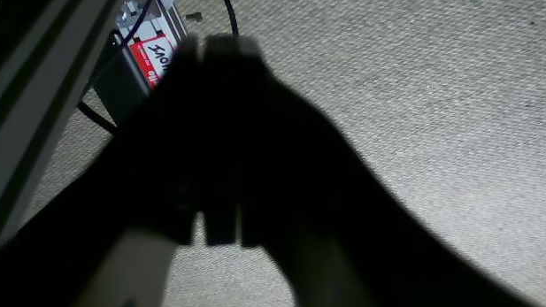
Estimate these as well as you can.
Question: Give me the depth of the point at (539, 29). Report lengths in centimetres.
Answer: It's roughly 63.8 cm from the lens.

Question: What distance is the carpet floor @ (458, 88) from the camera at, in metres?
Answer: Roughly 0.692 m.

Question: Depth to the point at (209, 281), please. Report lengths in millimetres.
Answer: It's 875 mm away.

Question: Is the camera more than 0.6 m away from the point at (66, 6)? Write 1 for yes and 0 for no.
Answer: 0

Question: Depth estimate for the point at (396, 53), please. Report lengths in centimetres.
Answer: I'd say 64.7 cm.

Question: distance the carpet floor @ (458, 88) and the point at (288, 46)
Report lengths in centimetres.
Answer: That's roughly 24.9 cm.

